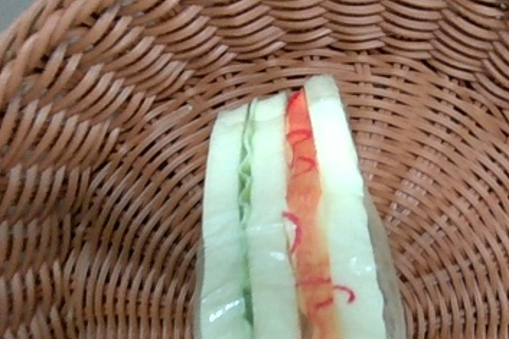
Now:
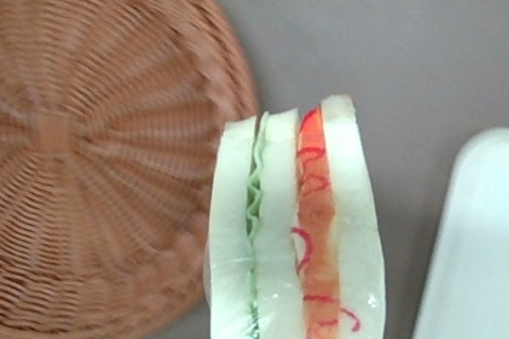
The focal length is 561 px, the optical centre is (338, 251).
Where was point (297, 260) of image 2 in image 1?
moved
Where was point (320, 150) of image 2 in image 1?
moved
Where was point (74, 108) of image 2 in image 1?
hidden
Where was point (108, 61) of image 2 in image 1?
[448, 228]
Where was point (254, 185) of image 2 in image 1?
moved
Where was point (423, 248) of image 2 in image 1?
out of view
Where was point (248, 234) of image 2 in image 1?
moved
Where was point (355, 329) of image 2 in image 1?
moved
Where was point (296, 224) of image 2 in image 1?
moved
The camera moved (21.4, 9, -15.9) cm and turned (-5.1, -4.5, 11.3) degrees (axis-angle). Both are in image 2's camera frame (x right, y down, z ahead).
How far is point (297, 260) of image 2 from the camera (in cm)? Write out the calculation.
Match in image 1: it moved, so can't triangulate
Estimated depth ~ 14.5 cm
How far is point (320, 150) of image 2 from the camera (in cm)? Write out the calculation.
Match in image 1: it moved, so can't triangulate
Estimated depth ~ 16.0 cm
